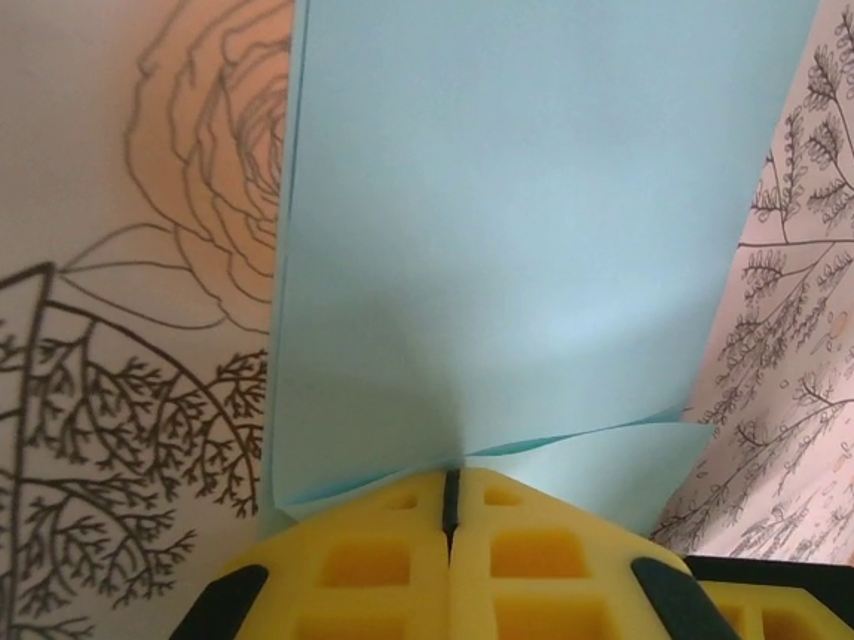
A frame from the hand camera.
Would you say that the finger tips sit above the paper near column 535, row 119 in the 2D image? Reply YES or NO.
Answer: NO
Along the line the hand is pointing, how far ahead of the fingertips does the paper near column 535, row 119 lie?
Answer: around 0.01 m
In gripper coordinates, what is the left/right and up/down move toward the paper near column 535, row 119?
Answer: 0.01 m to the right, 0.06 m up
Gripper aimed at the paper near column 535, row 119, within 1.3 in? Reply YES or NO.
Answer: NO
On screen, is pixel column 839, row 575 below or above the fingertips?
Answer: below
